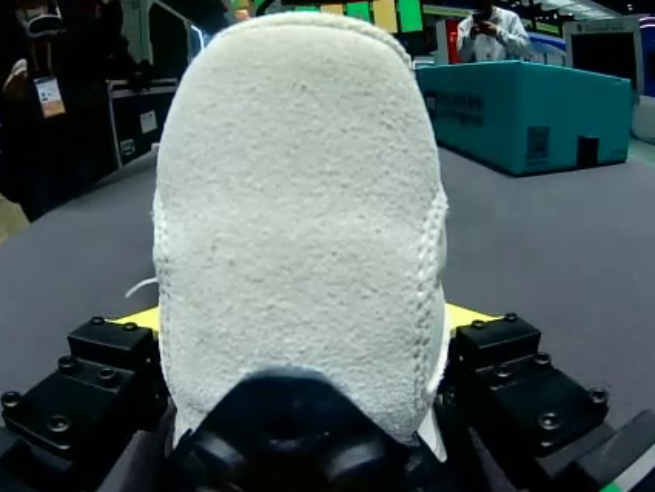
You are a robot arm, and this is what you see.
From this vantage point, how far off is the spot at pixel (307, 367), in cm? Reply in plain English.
Seen from the camera, the spot at pixel (307, 367) lies at a depth of 5.3 cm.
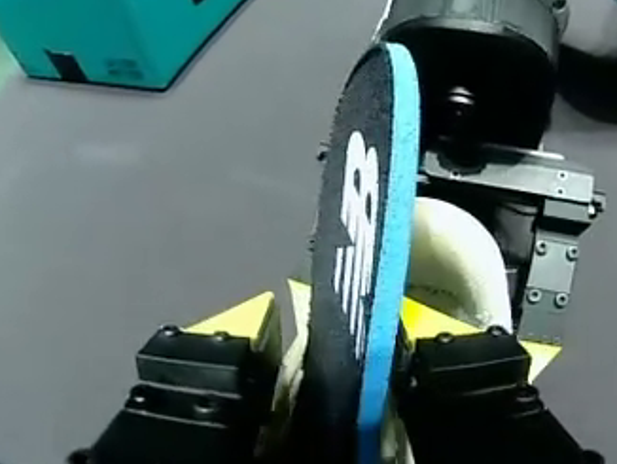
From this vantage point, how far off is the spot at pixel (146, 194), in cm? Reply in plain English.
Seen from the camera, the spot at pixel (146, 194) lies at a depth of 28.7 cm.
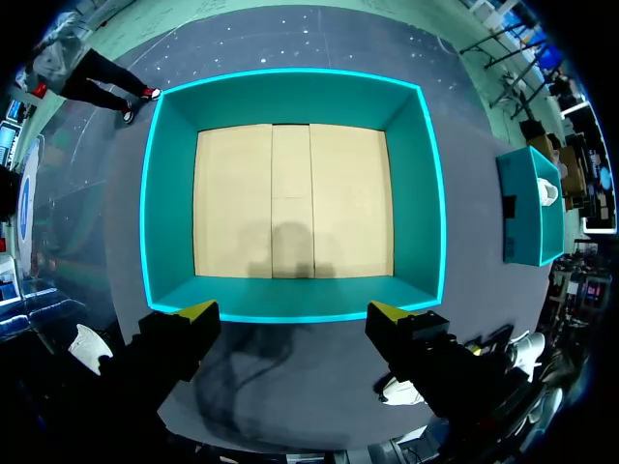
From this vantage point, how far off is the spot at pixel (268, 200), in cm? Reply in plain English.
Seen from the camera, the spot at pixel (268, 200) lies at a depth of 33.1 cm.
